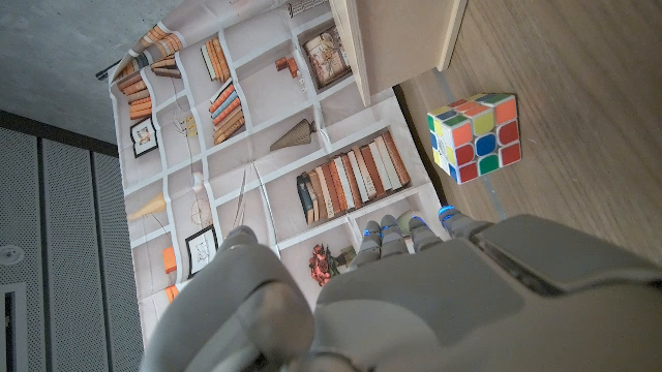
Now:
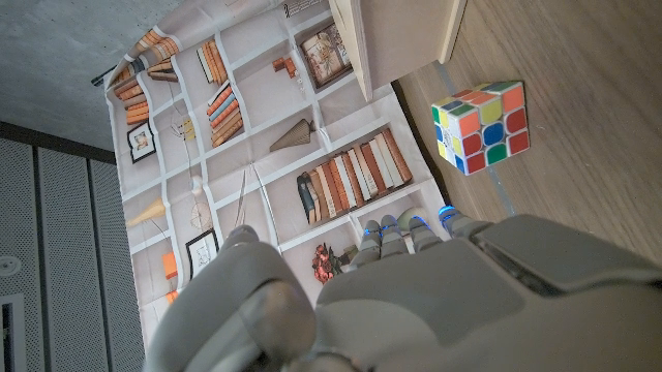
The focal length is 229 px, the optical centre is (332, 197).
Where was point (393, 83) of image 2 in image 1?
[395, 87]
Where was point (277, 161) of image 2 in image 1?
[277, 160]
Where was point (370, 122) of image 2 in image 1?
[370, 125]
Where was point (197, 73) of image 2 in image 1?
[200, 70]
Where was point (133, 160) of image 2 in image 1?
[136, 155]
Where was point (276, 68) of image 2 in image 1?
[279, 68]
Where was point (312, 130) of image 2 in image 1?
[313, 131]
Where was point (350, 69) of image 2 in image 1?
[350, 72]
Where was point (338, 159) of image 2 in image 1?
[338, 160]
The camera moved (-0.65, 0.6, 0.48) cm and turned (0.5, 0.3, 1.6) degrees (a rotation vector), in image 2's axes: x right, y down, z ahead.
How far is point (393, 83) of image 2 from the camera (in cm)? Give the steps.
In image 1: (395, 87)
Lens distortion: small, but non-square pixels can throw off triangulation
Depth: about 54.2 cm
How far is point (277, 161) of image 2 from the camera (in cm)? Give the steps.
In image 1: (277, 160)
Lens distortion: small
With the camera's turn undone = (277, 160) rotated by (-0.5, -0.3, -1.6) degrees = (275, 164)
Shift in y = 164 - 161 = 3 px, too small to triangulate
Depth: about 59.3 cm
